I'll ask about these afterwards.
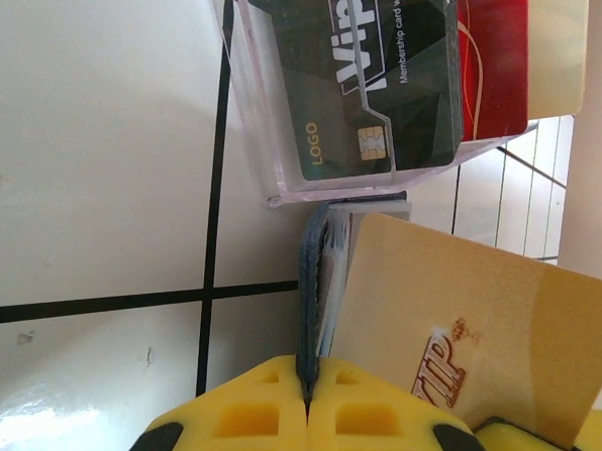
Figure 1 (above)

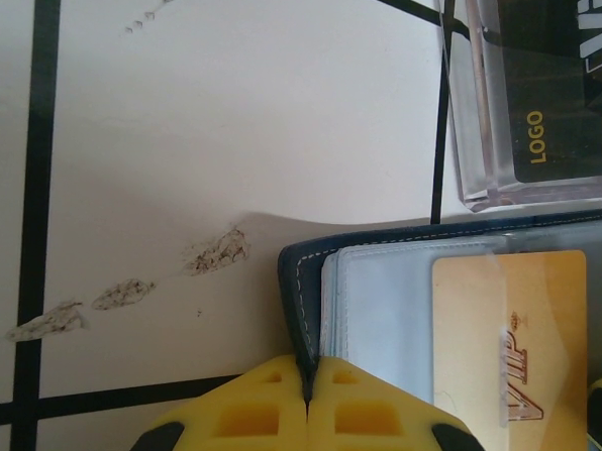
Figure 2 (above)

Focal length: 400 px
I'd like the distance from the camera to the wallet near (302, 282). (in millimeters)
approx. 92mm
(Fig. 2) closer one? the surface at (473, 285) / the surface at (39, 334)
the surface at (39, 334)
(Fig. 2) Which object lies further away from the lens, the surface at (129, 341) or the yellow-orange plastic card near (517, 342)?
the yellow-orange plastic card near (517, 342)
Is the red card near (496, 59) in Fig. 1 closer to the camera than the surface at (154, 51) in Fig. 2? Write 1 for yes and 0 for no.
0
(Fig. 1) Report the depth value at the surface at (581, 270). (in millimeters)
approx. 593mm
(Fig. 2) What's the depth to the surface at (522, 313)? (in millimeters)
approx. 113mm
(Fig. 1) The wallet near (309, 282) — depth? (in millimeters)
approx. 77mm
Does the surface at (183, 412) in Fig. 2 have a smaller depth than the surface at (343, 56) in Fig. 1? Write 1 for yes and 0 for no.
1
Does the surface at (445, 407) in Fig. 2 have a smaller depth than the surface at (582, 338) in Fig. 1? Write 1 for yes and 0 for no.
0
